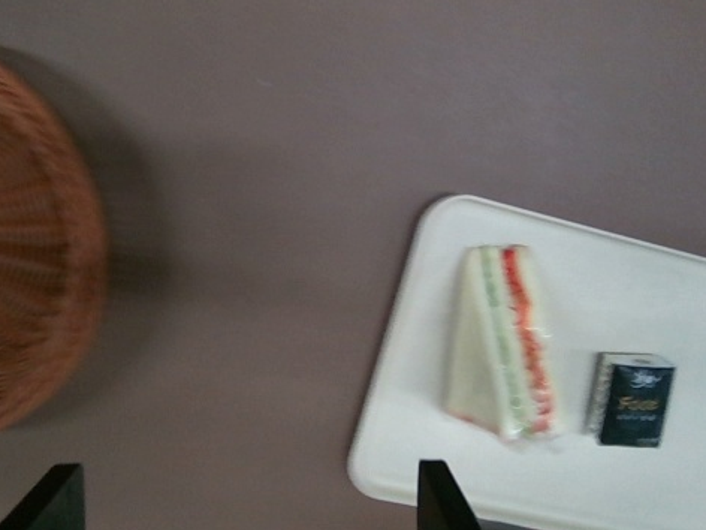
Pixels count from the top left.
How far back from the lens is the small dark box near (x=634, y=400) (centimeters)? The small dark box near (x=634, y=400) sits about 44.6 cm away.
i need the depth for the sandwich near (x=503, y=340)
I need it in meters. About 0.398 m.
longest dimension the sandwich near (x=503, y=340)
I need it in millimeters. Estimated 138 mm.
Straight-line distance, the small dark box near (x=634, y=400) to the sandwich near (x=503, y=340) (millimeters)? About 137 mm.
